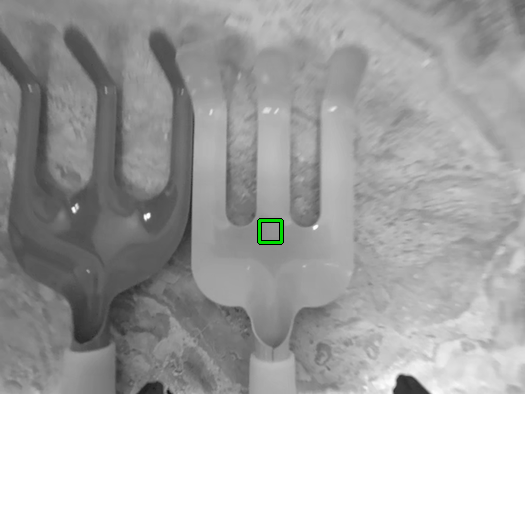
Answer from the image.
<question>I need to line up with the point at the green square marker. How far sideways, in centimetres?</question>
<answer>Roughly 0.4 centimetres to the left for the point at the green square marker.</answer>
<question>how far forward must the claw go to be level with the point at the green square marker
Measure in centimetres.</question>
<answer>Roughly 4.5 centimetres ahead of the tips.</answer>
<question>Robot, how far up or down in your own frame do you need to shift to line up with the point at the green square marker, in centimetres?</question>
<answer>That's 2.8 centimetres up, gripper frame.</answer>
